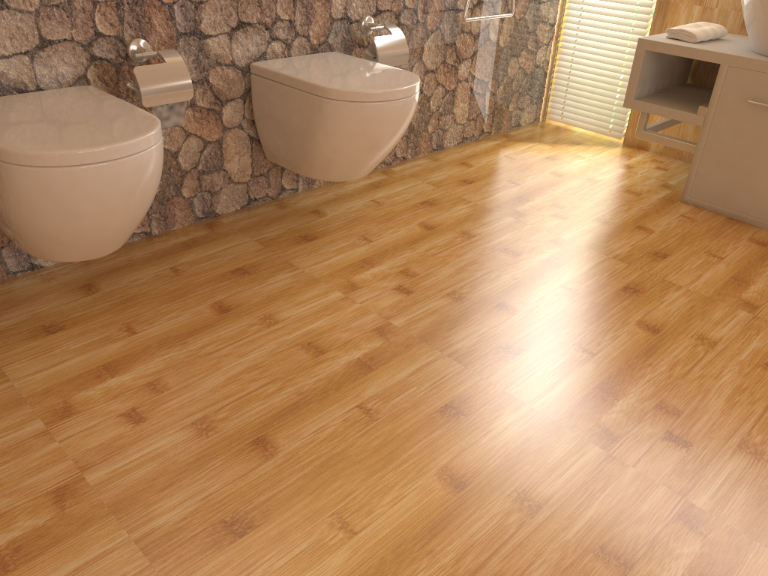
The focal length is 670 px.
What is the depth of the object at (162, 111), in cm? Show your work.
Edge pixels: (132, 86), (184, 104)
Physical span ≈ 15.6 cm
Span in the image = √((184 − 132)² + (104 − 86)²) = 55 px
Distance from the camera = focal length × physical span / span in the image = 670 × 15.6 / 55 = 190.0 cm
